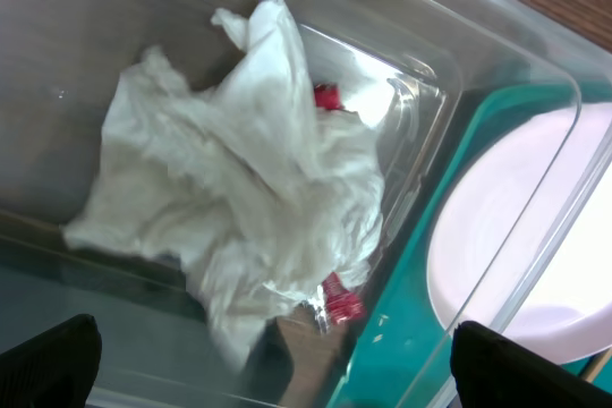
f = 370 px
| axial distance tip to the white plate at x=577, y=316 | 133mm |
| required lateral move for the white plate at x=577, y=316 | right |
